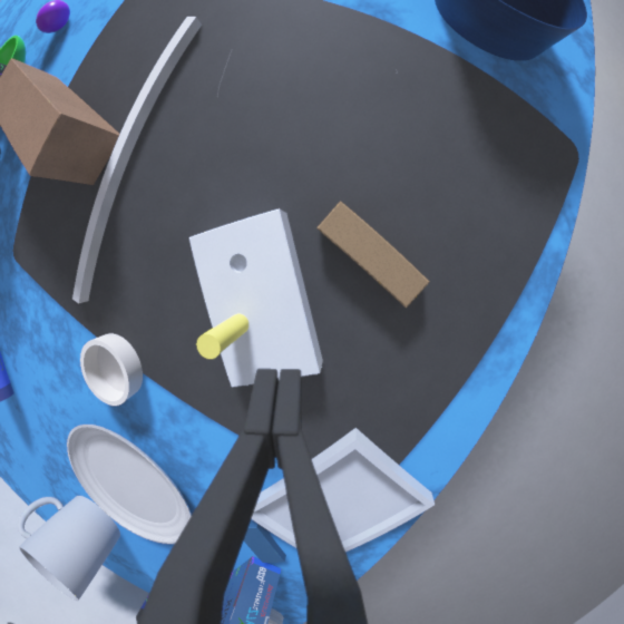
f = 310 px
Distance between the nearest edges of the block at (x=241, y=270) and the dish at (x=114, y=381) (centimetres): 8
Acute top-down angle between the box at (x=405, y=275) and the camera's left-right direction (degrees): 41
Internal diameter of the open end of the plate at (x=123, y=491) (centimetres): 16
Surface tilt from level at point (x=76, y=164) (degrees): 90
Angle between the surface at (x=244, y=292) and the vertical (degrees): 90
